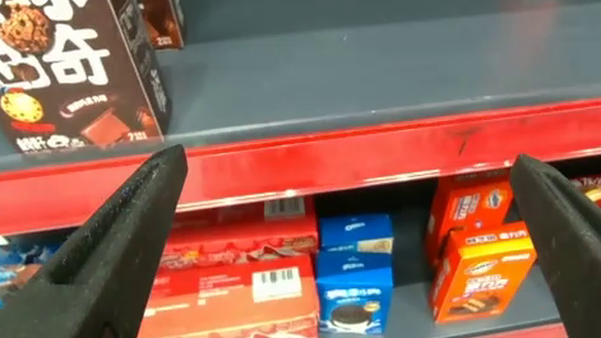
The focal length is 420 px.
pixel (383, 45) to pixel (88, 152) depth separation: 4 inches
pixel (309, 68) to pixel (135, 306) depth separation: 9 inches
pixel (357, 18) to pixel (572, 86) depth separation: 4 inches
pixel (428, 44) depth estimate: 13 inches
